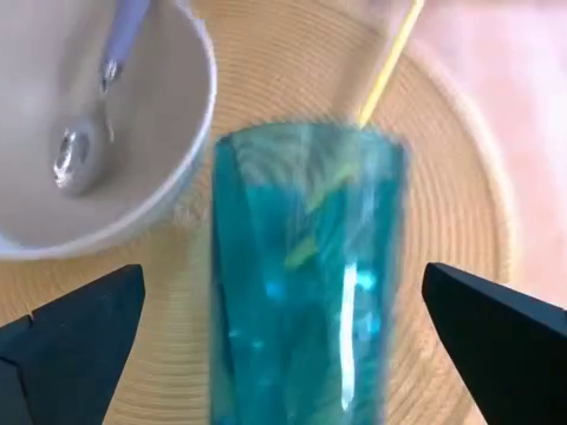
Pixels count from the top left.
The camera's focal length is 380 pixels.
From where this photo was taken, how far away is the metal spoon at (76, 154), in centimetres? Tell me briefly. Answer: It's roughly 22.4 centimetres from the lens.
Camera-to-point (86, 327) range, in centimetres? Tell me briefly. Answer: Roughly 7.3 centimetres from the viewpoint.
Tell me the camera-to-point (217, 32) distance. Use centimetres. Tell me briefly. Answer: The depth is 25.4 centimetres.
